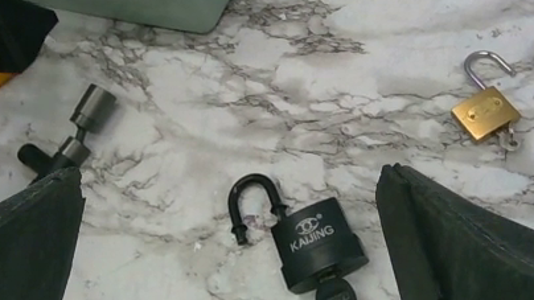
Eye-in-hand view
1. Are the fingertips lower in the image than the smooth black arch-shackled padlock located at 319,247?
no
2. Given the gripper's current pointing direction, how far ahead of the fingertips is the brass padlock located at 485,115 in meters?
0.156
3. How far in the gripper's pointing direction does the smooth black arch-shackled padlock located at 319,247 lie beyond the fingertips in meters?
0.073
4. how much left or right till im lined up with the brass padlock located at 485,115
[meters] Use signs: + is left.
-0.173
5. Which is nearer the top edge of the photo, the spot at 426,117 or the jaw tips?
the spot at 426,117
